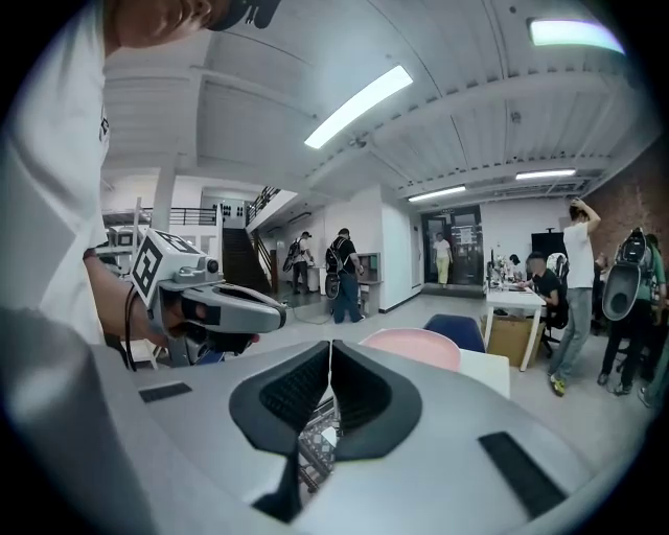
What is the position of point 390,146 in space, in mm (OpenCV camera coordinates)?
(854, -1851, 2055)

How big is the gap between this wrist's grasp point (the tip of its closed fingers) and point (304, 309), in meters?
3.382

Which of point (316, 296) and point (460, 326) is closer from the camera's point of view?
point (460, 326)

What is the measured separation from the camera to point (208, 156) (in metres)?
1.765

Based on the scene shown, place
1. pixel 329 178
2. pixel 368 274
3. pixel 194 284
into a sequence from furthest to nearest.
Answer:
1. pixel 368 274
2. pixel 329 178
3. pixel 194 284

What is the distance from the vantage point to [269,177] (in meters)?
2.530

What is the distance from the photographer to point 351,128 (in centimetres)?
168.8

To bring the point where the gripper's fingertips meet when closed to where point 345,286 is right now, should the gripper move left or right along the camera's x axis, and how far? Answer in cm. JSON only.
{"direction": "right", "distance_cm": 17.6}

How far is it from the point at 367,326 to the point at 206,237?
7.971m

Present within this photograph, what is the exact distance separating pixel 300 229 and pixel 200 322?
18.384ft

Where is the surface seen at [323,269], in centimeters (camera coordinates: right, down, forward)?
(-32.5, 11.1, 413.0)

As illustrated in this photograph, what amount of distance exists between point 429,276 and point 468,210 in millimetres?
2471

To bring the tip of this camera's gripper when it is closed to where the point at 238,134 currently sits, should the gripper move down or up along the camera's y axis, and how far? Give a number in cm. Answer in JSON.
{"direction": "up", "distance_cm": 178.3}

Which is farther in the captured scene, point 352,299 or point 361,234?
point 361,234

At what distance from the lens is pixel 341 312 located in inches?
114.34

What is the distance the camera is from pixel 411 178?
3.021 m

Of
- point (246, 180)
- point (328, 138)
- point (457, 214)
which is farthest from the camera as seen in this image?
point (457, 214)

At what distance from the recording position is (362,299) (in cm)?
335.0

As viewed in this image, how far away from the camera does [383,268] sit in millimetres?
3295

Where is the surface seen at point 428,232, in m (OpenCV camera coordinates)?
(3.113, -1.094, 4.823)

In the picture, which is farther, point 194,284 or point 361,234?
point 361,234

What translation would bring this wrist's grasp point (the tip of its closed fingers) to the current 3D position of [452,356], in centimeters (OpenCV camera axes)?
(29.1, 17.2, 19.5)

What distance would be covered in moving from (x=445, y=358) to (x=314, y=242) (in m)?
4.785

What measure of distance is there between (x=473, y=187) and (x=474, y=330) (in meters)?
3.918

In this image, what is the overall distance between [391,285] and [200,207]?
355.44 inches

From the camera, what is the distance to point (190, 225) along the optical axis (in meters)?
5.672

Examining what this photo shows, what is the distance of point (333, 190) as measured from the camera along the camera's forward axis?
138.26 inches
